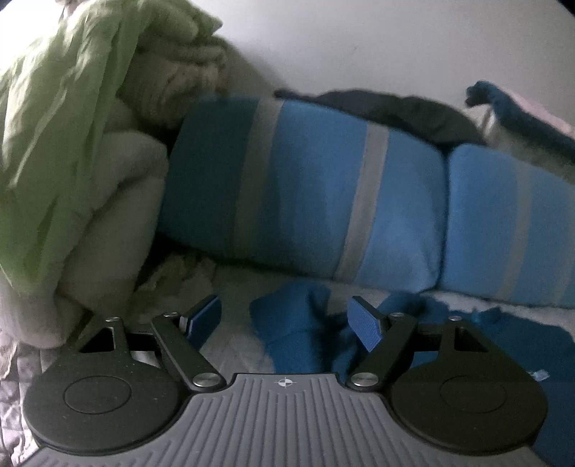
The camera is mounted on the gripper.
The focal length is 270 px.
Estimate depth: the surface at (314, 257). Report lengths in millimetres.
468

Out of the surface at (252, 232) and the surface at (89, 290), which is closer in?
surface at (89, 290)

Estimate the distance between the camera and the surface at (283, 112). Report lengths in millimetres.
440

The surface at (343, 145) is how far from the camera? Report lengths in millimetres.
439

